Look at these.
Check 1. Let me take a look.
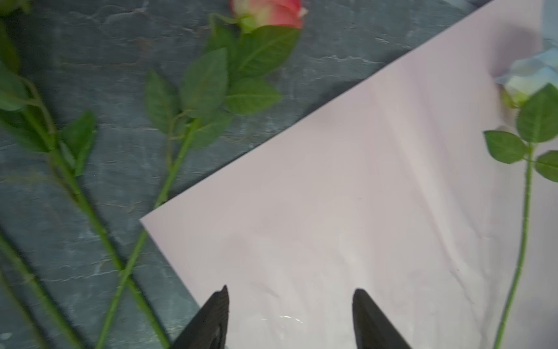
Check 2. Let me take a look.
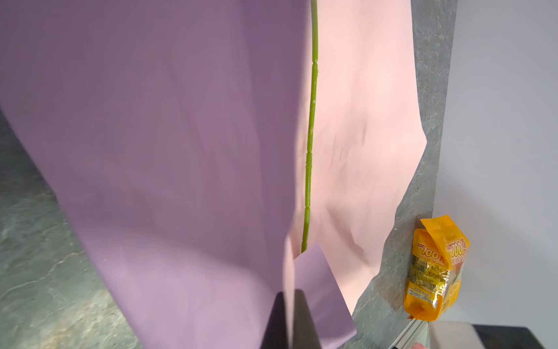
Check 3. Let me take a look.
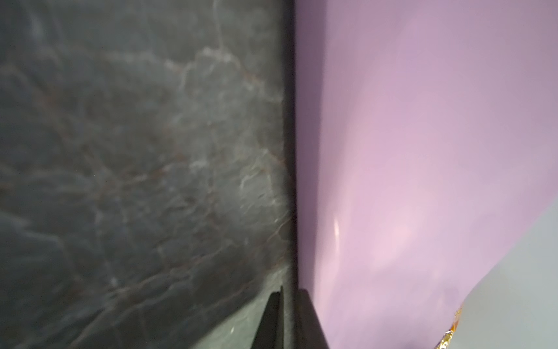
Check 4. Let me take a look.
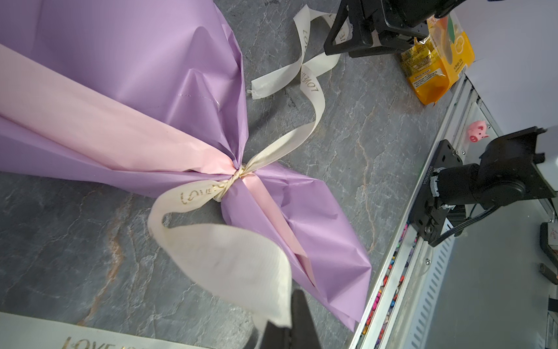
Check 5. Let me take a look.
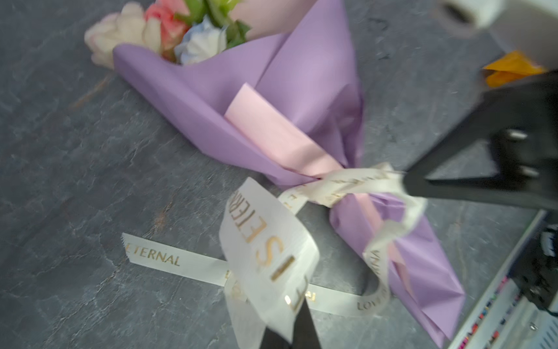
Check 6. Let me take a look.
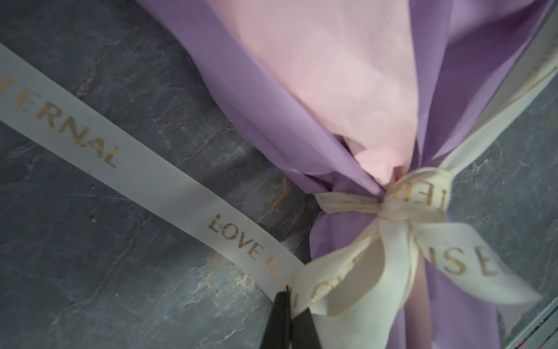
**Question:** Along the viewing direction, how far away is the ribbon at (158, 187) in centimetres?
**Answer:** ~11.9 cm.

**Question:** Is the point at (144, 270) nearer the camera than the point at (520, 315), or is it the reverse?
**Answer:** The point at (144, 270).

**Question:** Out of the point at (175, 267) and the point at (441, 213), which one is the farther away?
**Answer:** The point at (175, 267).

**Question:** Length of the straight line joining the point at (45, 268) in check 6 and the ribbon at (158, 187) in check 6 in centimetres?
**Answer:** ~6.3 cm.

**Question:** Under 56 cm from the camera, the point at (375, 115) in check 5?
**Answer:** Yes.

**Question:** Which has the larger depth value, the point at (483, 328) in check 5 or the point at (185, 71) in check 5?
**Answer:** The point at (483, 328) in check 5.

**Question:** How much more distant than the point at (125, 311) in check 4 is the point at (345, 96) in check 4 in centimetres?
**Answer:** ~15.2 cm.

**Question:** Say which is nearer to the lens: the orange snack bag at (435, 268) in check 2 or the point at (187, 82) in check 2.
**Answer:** The point at (187, 82) in check 2.

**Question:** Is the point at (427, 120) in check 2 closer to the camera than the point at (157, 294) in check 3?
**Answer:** No.

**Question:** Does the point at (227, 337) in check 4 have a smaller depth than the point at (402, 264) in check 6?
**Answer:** No.

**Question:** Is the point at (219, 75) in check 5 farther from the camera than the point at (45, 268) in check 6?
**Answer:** Yes.

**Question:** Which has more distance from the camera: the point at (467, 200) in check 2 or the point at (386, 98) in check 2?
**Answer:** The point at (467, 200) in check 2.

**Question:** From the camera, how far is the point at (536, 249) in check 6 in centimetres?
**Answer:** ~21.5 cm.

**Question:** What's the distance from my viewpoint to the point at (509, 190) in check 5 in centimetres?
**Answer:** ~12.8 cm.

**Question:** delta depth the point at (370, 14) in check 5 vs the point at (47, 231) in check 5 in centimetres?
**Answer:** ~15.7 cm.

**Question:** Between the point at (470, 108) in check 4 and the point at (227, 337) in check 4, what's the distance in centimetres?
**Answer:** ~66.2 cm.

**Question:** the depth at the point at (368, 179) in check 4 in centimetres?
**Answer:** ~33.5 cm.

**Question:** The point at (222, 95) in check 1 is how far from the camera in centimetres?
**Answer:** ~19.7 cm.

